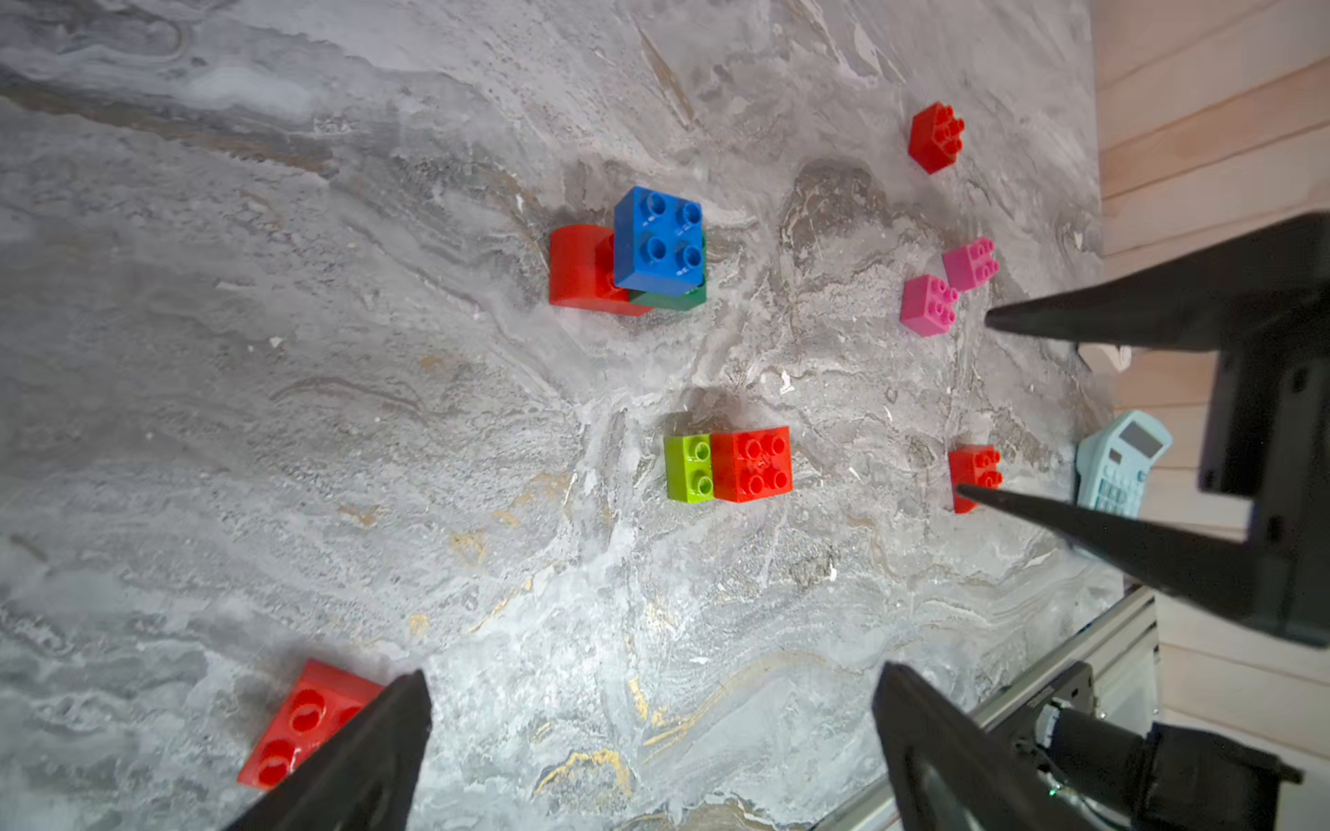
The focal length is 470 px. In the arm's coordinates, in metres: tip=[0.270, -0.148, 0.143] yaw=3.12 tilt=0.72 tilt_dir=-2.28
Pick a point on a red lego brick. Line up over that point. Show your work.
Red lego brick: pixel (330, 694)
Where the gripper would land: (512, 565)
Gap right in the picture ≈ -0.064 m
Gap up in the picture ≈ -0.030 m
Picture right, in the arm's axes = (cos(yaw), sin(yaw)) = (cos(3.12), sin(3.12)) = (-1.000, 0.022)
Picture up, in the arm's axes = (-sin(yaw), cos(yaw)) = (-0.022, -1.000)
Move = gap right × picture right + gap up × picture up = -0.064 × (-1.000, 0.022) + (-0.030) × (-0.022, -1.000) = (0.065, 0.029) m
Goal = tip + move = (0.270, -0.148) + (0.065, 0.029) = (0.335, -0.119) m
Length of the move = √(0.065² + 0.029²) = 0.071 m
Lined up before moving (within 0.02 m)? 0.071 ≥ 0.02, so no
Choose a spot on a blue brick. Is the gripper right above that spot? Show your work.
Blue brick: pixel (658, 220)
Where the gripper would land: (512, 565)
Gap right in the picture ≈ 0.039 m
Gap up in the picture ≈ 0.129 m
Picture right, in the arm's axes = (cos(yaw), sin(yaw)) = (cos(3.12), sin(3.12)) = (-1.000, 0.022)
Picture up, in the arm's axes = (-sin(yaw), cos(yaw)) = (-0.022, -1.000)
Move = gap right × picture right + gap up × picture up = 0.039 × (-1.000, 0.022) + 0.129 × (-0.022, -1.000) = (-0.042, -0.128) m
Goal = tip + move = (0.270, -0.148) + (-0.042, -0.128) = (0.228, -0.276) m
Length of the move = √((-0.042)² + (-0.128)²) = 0.135 m
Lined up (within 0.02 m)? 0.135 ≥ 0.02, so no
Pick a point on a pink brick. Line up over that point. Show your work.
Pink brick: pixel (925, 304)
Where the gripper would land: (512, 565)
Gap right in the picture ≈ 0.277 m
Gap up in the picture ≈ 0.144 m
Picture right, in the arm's axes = (cos(yaw), sin(yaw)) = (cos(3.12), sin(3.12)) = (-1.000, 0.022)
Picture up, in the arm's axes = (-sin(yaw), cos(yaw)) = (-0.022, -1.000)
Move = gap right × picture right + gap up × picture up = 0.277 × (-1.000, 0.022) + 0.144 × (-0.022, -1.000) = (-0.280, -0.138) m
Goal = tip + move = (0.270, -0.148) + (-0.280, -0.138) = (-0.010, -0.286) m
Length of the move = √((-0.280)² + (-0.138)²) = 0.312 m
Lined up before moving (within 0.02 m)? 0.312 ≥ 0.02, so no
